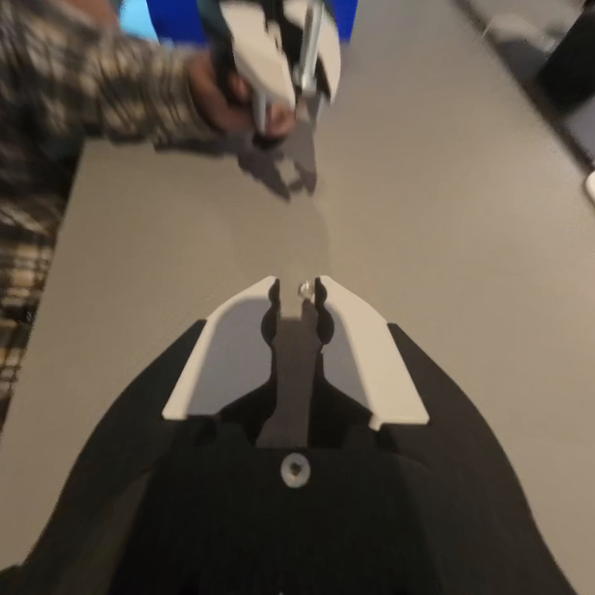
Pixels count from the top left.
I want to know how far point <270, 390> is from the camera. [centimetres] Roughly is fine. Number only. 7
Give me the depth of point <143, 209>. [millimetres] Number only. 280
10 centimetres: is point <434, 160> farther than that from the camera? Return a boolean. true
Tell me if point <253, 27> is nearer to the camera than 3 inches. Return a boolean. false
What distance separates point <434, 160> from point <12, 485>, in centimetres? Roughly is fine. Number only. 49
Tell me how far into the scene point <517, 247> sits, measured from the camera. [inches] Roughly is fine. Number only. 10
